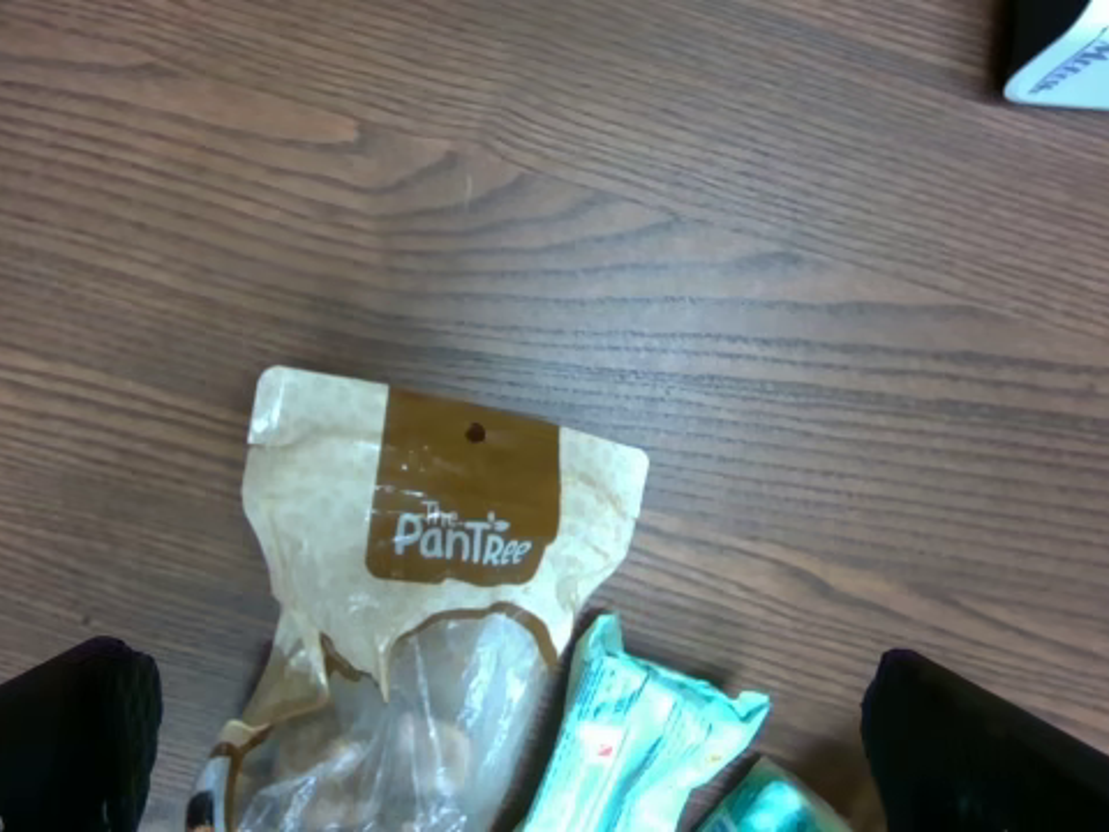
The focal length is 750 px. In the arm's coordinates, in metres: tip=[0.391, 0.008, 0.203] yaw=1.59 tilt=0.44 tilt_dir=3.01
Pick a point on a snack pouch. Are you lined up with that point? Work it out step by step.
Snack pouch: at (442, 509)
Spot straight below the gripper: (466, 509)
Gap right in the image ≈ -0.008 m
Gap up in the image ≈ 0.000 m
Image right, in the arm's axes = (cos(yaw), sin(yaw)) = (cos(1.59), sin(1.59)) = (-0.019, 1.000)
Image up, in the arm's axes = (-sin(yaw), cos(yaw)) = (-1.000, -0.019)
Move = gap right · image right + gap up · image up = -0.008 · (-0.019, 1.000) + 0.000 · (-1.000, -0.019) = (0.000, -0.008) m
Goal = tip + move = (0.391, 0.008) + (0.000, -0.008) = (0.391, 0.000) m
Distance to move = √(0.000² + (-0.008)²) = 0.008 m
Lined up (within 0.02 m)? 0.008 < 0.02, so yes
